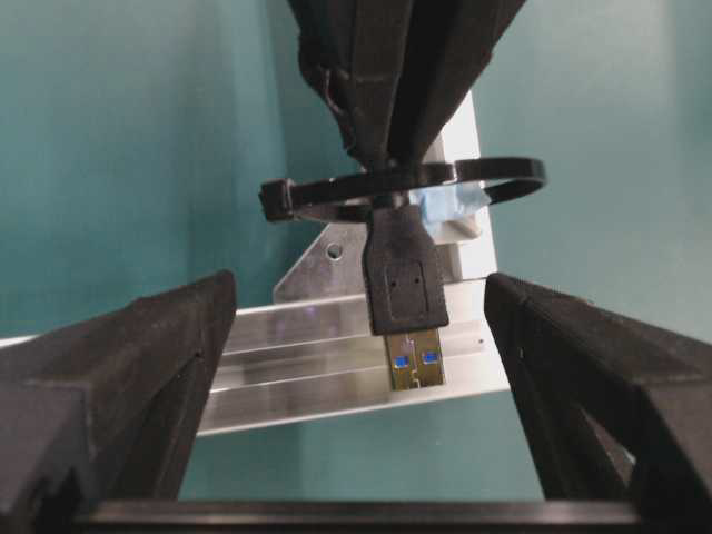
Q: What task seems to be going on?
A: handling a USB cable
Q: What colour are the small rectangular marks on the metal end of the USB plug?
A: blue
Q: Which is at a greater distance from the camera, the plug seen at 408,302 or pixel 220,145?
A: pixel 220,145
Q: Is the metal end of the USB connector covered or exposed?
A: exposed
